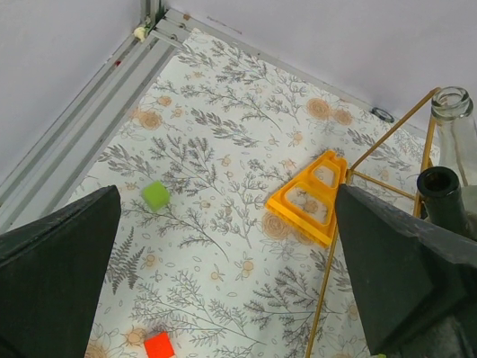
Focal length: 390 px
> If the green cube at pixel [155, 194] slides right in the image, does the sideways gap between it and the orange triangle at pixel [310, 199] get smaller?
Yes.
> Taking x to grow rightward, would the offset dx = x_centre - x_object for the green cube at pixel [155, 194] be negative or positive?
Positive.
